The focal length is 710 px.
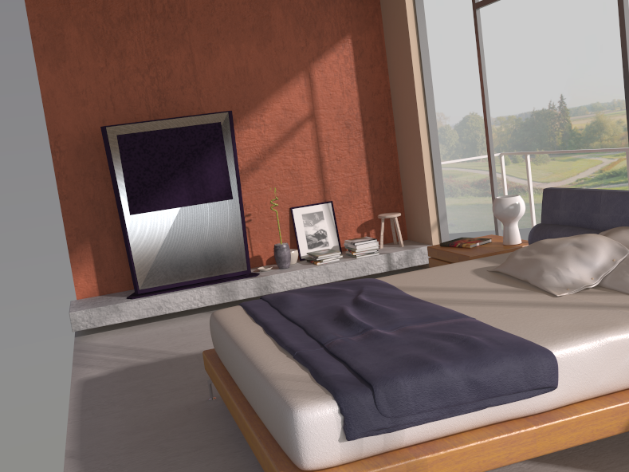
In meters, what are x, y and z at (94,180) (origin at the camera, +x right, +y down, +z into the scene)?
(-2.10, -0.53, 6.65)

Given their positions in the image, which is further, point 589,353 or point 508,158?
point 508,158

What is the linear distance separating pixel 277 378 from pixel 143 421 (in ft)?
5.25

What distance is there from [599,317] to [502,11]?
69.7 ft

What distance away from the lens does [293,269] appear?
681cm

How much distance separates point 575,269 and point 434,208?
11.6 feet

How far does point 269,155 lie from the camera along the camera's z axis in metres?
7.16

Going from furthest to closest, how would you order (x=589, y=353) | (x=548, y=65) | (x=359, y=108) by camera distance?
(x=548, y=65) → (x=359, y=108) → (x=589, y=353)

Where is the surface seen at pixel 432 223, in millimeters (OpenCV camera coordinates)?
(1180, -125, 7144)

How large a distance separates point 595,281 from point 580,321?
0.57m

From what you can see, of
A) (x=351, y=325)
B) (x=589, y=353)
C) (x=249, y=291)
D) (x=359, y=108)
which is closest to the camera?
(x=589, y=353)

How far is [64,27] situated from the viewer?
6.45 m

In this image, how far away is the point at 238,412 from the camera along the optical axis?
3272 millimetres

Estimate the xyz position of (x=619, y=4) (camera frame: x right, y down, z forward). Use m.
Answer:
(1.87, -1.43, 4.42)

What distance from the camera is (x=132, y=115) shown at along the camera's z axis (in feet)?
22.0

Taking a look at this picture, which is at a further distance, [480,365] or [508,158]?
[508,158]

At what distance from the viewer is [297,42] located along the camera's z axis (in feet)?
23.4

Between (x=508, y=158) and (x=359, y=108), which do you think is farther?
(x=508, y=158)

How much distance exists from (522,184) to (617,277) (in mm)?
20405

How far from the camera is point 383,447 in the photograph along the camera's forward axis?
261cm

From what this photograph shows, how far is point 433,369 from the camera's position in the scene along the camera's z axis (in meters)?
2.64

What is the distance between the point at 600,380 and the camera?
9.43ft

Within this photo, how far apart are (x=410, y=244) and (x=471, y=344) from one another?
15.1 feet
